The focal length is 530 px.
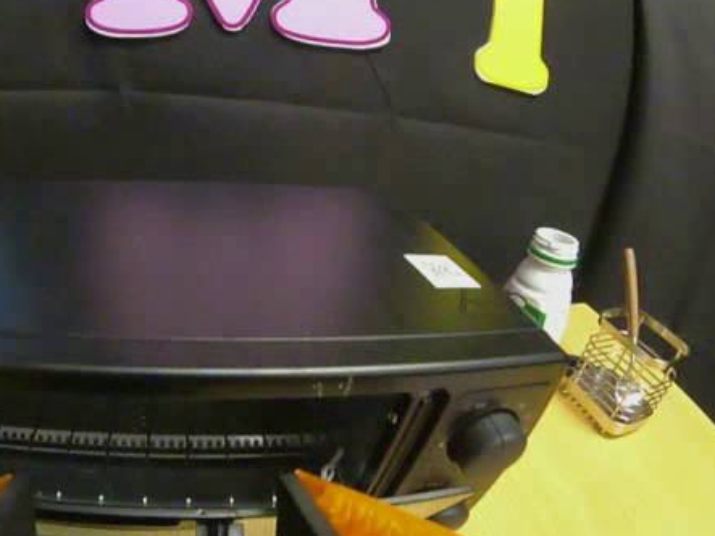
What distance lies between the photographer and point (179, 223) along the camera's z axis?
0.919ft

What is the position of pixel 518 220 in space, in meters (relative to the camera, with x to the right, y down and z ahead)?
(0.272, -0.085, 0.845)

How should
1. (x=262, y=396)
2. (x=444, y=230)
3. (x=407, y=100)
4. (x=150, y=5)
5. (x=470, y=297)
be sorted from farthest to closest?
1. (x=444, y=230)
2. (x=407, y=100)
3. (x=150, y=5)
4. (x=470, y=297)
5. (x=262, y=396)

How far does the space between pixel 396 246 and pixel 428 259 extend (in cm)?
2.1

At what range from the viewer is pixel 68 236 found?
0.788 feet

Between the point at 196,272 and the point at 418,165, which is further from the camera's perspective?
the point at 418,165

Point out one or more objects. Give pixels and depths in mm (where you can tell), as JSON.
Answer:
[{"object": "wire rack", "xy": [146, 439]}, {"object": "round wooden table", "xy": [614, 523]}, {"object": "round control knob", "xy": [488, 436], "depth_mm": 222}, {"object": "small wire basket", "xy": [623, 372]}, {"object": "black toaster oven", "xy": [170, 346], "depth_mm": 171}, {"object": "white bottle", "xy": [543, 278], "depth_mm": 390}]

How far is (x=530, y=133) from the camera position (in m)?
0.78

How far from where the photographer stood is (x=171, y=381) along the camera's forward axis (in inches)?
6.25

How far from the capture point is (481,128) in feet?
2.41

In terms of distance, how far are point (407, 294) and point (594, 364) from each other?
36.3 cm

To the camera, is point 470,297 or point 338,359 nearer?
point 338,359

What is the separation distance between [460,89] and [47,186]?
0.57 meters

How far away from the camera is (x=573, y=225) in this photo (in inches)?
36.26

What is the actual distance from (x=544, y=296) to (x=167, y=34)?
0.47 metres

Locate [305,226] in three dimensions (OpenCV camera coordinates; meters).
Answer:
(-0.030, -0.027, 0.307)

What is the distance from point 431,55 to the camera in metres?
0.65

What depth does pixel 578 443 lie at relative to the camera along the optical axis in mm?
434
